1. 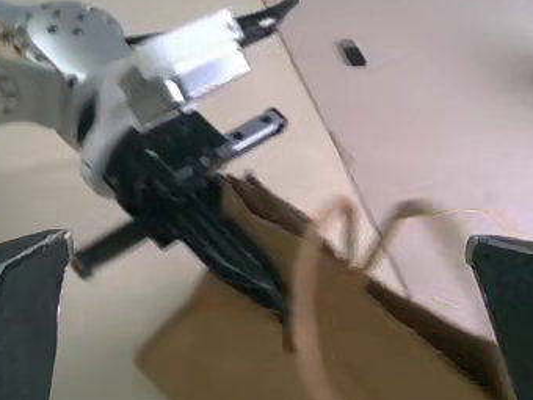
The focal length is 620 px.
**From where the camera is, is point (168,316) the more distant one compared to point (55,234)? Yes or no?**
yes

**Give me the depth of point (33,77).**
275mm

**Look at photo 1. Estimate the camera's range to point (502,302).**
97mm

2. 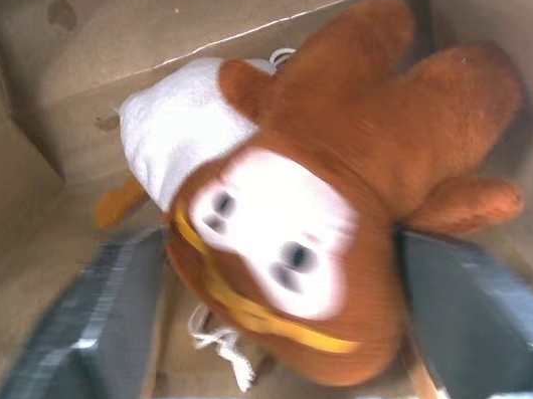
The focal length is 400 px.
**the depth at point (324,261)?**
92mm

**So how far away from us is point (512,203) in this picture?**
105mm

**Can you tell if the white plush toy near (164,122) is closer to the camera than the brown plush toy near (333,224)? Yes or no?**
no

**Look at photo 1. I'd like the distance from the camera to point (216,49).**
256mm

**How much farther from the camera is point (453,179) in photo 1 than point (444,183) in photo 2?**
366mm

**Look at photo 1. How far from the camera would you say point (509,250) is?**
97mm

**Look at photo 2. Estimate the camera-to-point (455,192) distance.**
109mm

